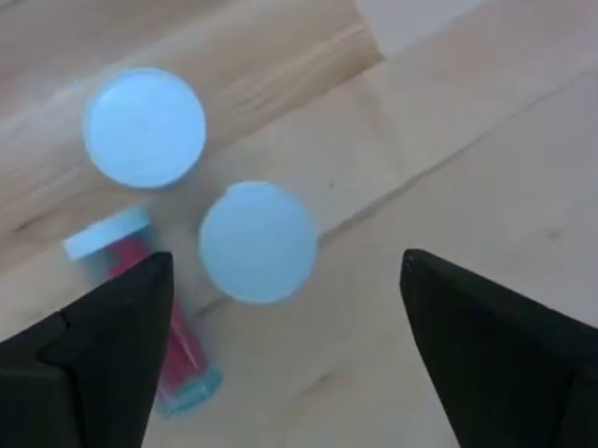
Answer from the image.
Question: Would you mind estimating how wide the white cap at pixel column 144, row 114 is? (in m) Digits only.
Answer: 0.026

